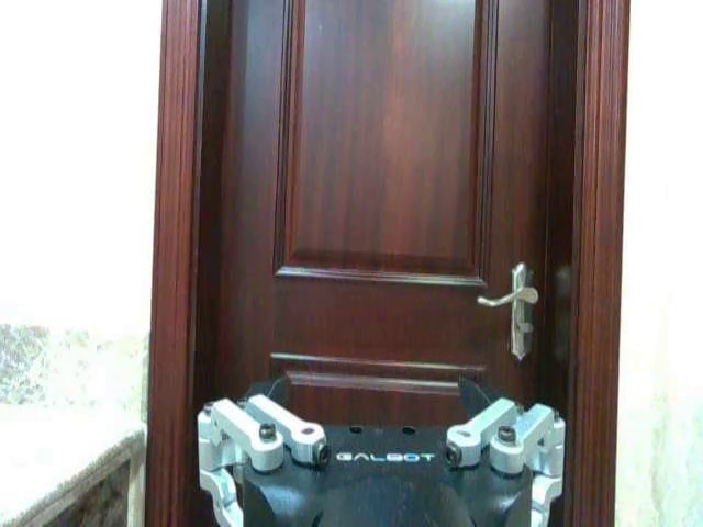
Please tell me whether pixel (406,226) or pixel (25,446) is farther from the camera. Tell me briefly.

Measured from the camera, the farther of pixel (406,226) and pixel (25,446) is pixel (406,226).

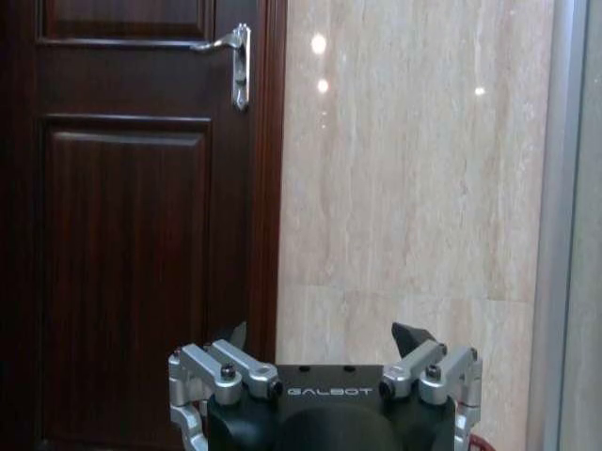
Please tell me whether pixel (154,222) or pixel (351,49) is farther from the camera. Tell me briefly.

Measured from the camera, the farther of pixel (154,222) and pixel (351,49) is pixel (154,222).

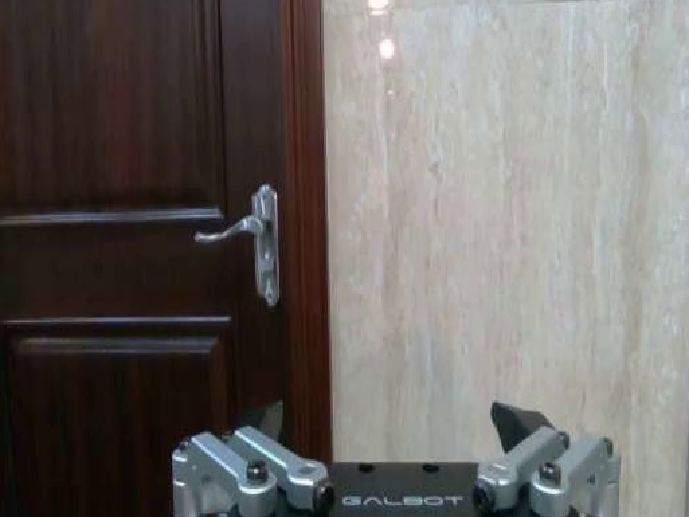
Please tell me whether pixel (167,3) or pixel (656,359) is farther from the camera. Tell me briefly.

Measured from the camera, the farther of pixel (167,3) and pixel (656,359) is pixel (167,3).

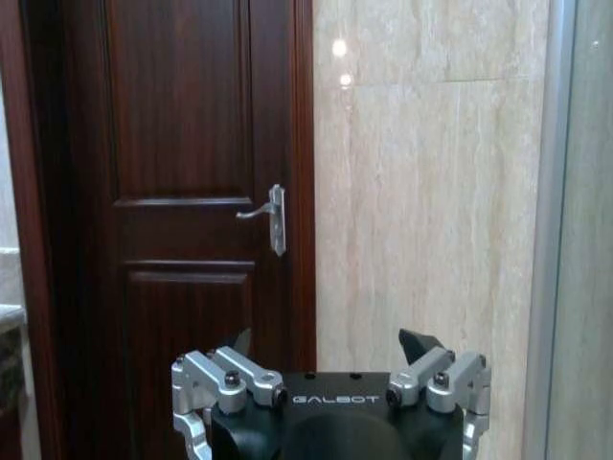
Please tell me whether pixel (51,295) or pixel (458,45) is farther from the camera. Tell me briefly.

Measured from the camera, the farther of pixel (51,295) and pixel (458,45) is pixel (51,295).

